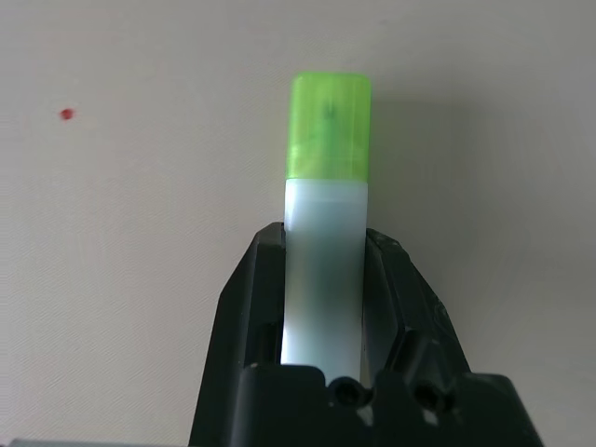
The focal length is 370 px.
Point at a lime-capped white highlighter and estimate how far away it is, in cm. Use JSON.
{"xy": [330, 109], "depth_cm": 10.0}
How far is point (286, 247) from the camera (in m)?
0.104
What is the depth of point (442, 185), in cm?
12.4
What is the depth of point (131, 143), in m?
0.133
